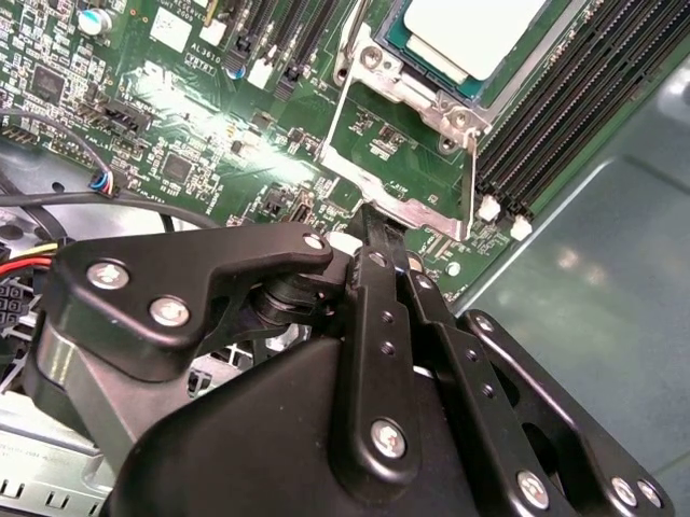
lens-to-point at <457, 191> distance: 207mm.
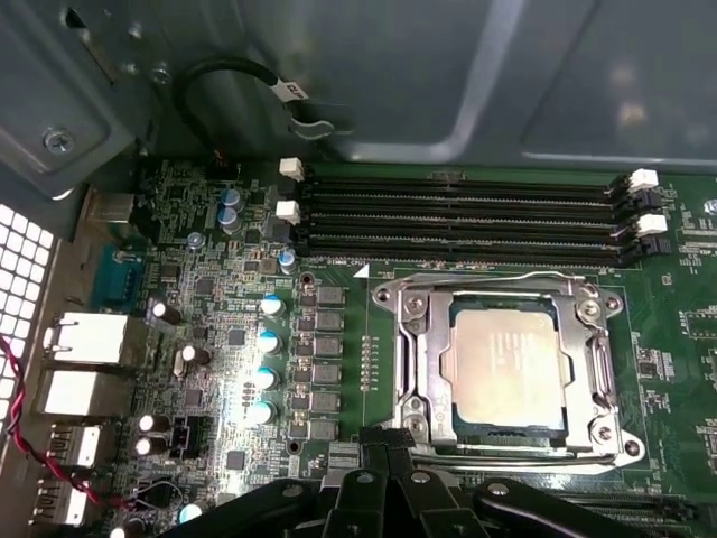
lens-to-cpu cover @ <431, 371> distance: 168mm.
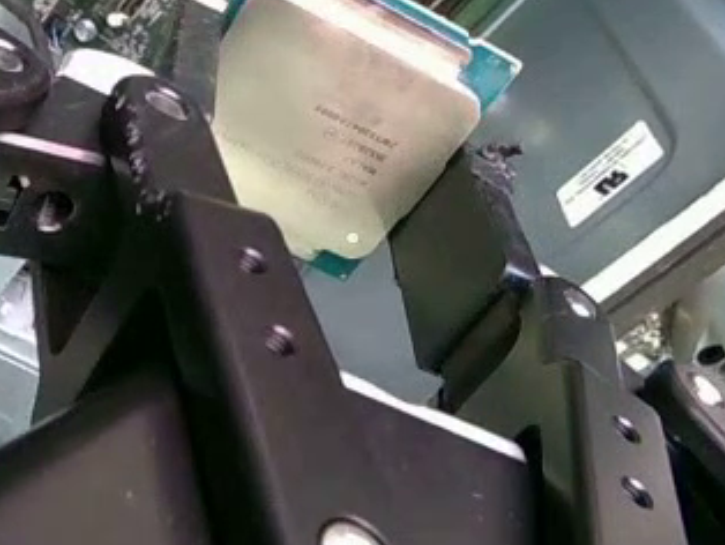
lens-to-cpu @ <347, 116> distance: 143mm.
